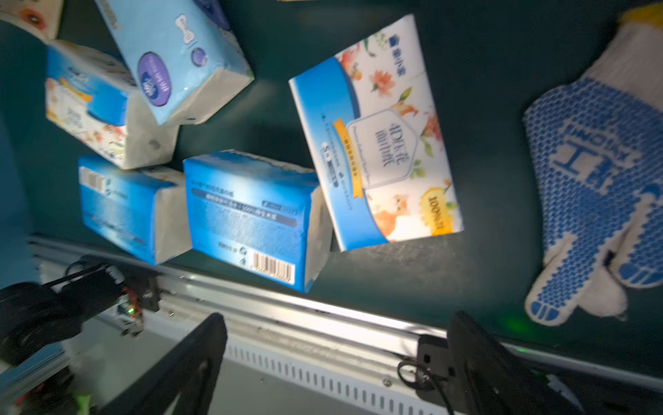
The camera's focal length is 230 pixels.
State whether the floral pack @ column 364, row 102 appears left or right of the gripper.
right

Along the tool's pointing axis, how far past the tip is the blue barcode pack @ column 132, row 202 in cm?
16.4 centimeters

Distance between end-effector fingertips and the pale blue pack @ column 259, row 213 in cm?
12.7 centimeters

Would the gripper have to move left or right to meet the blue barcode pack @ column 132, row 202?
left

20 centimeters forward along the gripper axis — would that still leave it short of the floral pack @ column 364, row 102? Answer yes or no.
no

How much up-down offset separates the floral pack @ column 364, row 102 from the TCP's approach line in the tool frame in cm?
7.1 centimeters up

